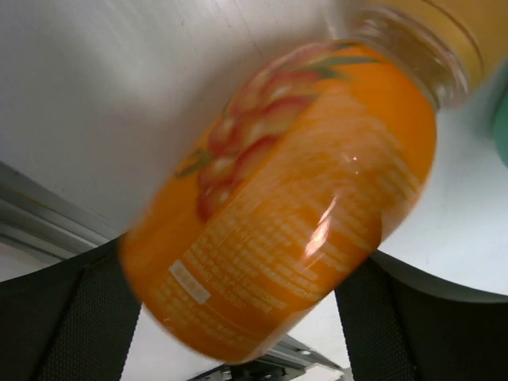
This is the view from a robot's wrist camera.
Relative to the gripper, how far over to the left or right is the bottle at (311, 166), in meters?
For the bottle at (311, 166): 0.021 m right.
